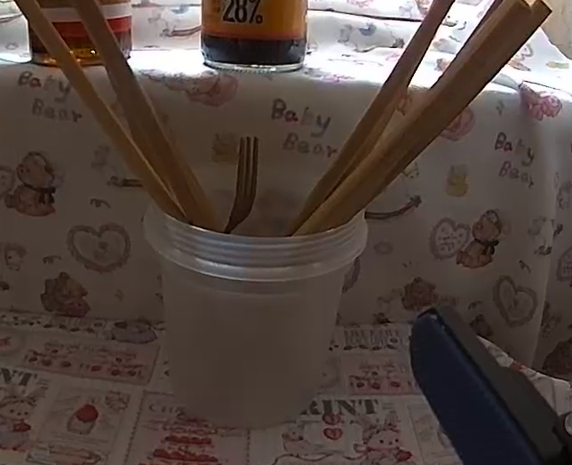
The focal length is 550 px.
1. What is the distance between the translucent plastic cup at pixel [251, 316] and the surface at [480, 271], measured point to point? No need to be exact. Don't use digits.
One hundred seventy-eight millimetres
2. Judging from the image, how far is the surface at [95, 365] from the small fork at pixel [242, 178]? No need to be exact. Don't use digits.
One hundred thirty-two millimetres
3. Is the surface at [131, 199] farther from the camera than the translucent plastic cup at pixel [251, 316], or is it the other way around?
The surface at [131, 199]
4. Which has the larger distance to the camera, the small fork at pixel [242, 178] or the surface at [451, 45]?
The surface at [451, 45]
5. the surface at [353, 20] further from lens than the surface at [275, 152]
Yes
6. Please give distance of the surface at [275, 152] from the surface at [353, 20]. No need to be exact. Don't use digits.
One hundred forty-seven millimetres
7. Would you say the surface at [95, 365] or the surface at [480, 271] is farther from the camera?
The surface at [480, 271]
